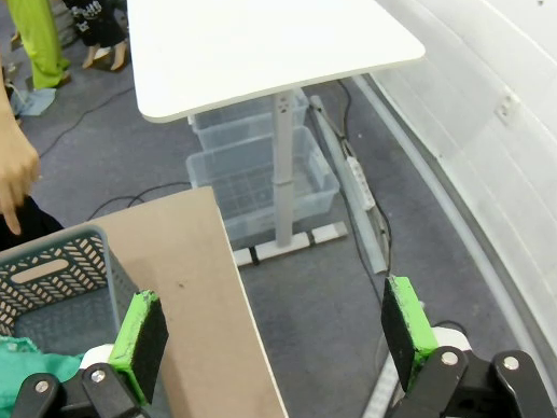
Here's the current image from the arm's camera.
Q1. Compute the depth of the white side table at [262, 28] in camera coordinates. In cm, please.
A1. 78.6

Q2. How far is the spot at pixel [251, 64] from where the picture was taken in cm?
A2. 71.6

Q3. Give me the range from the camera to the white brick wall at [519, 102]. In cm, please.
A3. 103.9

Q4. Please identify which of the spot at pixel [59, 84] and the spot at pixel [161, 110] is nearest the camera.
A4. spot at pixel [161, 110]

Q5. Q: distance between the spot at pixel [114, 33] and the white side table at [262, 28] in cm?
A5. 175.6

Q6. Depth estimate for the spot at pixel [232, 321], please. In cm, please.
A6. 45.1

